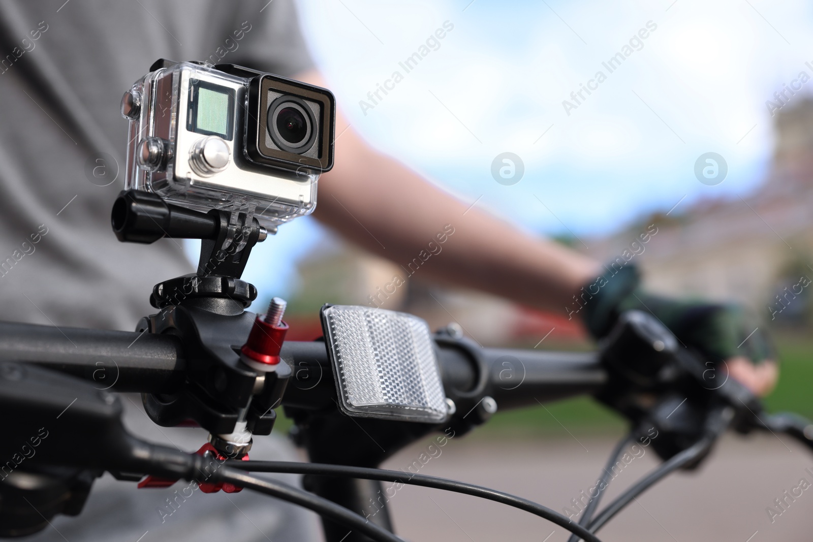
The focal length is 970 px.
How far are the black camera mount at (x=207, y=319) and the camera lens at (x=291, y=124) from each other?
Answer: 7.7cm.
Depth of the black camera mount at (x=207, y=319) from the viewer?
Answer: 34.6cm.
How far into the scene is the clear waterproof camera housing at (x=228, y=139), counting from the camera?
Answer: 33.5cm.
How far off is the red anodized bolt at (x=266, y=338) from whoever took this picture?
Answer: 32.6cm.
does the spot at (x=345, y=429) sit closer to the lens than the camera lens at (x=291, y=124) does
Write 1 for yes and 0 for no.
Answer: 0
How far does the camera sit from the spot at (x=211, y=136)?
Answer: 32.9cm.
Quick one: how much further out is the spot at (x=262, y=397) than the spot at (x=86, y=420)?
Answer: 4.6cm.
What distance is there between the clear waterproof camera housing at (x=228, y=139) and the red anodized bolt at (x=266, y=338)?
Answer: 7.0cm.
